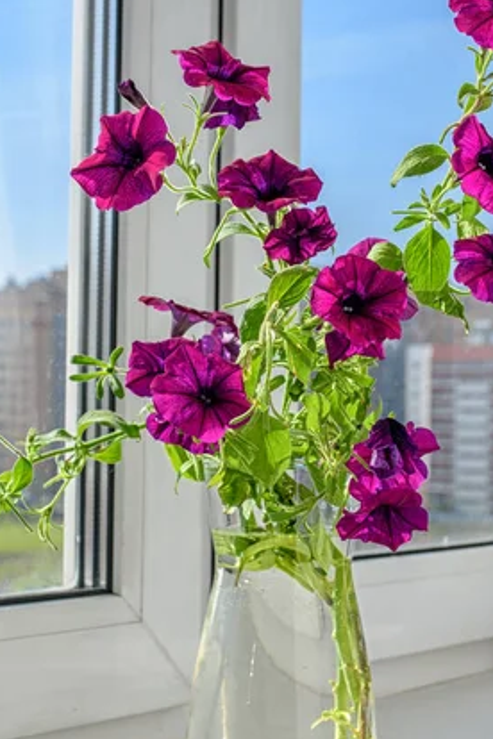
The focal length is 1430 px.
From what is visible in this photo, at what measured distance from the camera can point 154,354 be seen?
31.4 inches

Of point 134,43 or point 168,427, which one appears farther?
point 134,43

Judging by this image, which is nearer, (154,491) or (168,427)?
(168,427)

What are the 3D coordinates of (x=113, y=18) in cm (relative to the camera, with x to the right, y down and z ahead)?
(-10, -27, 110)

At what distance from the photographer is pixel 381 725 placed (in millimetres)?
1215

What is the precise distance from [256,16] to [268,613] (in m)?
0.55

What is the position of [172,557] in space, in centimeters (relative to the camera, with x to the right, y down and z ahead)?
(-6, 15, 111)

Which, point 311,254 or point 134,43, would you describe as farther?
point 134,43

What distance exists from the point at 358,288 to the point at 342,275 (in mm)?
11

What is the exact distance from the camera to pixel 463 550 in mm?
1416

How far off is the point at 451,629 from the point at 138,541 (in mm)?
423

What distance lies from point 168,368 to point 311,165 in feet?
1.95

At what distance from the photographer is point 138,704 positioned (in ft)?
3.52

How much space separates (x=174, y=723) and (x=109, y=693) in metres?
0.10

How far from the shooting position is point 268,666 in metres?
0.82

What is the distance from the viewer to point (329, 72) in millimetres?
1323

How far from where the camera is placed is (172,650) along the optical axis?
1105mm

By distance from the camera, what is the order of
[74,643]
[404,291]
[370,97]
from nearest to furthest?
[404,291] < [74,643] < [370,97]

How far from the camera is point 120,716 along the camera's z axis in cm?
106

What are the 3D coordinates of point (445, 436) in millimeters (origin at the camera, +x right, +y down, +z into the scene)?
(211, 71, 1513)

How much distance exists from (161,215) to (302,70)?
262 millimetres

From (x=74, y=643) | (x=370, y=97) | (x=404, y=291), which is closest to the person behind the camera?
(x=404, y=291)

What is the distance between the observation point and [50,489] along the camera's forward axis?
1075mm
